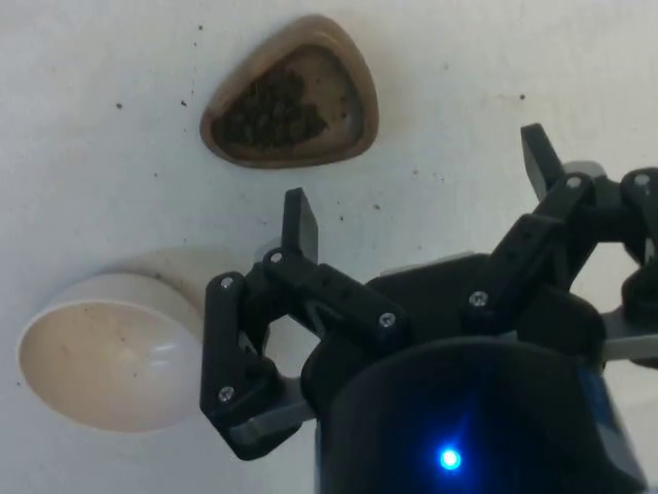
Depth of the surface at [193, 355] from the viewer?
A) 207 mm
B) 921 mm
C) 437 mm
C

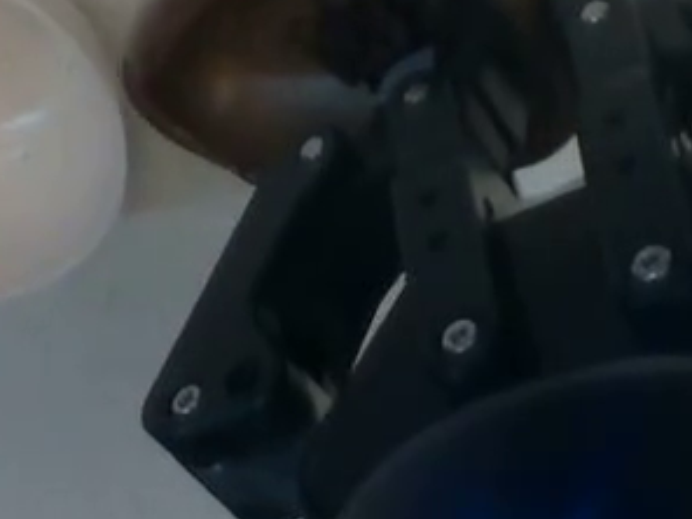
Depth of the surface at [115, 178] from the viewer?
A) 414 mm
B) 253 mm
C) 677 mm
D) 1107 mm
A

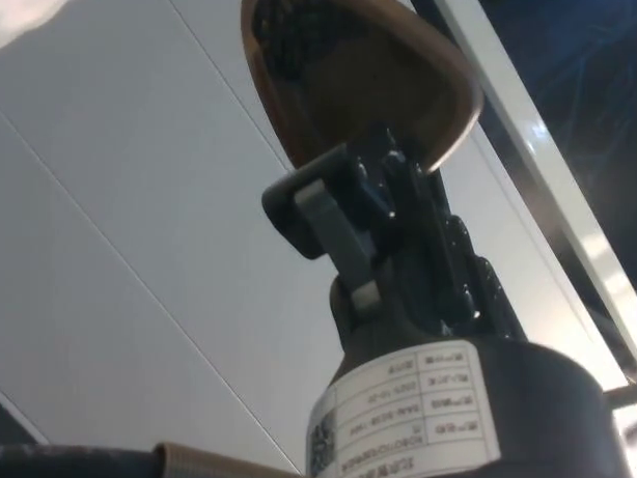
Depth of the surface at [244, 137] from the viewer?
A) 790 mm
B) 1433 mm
B

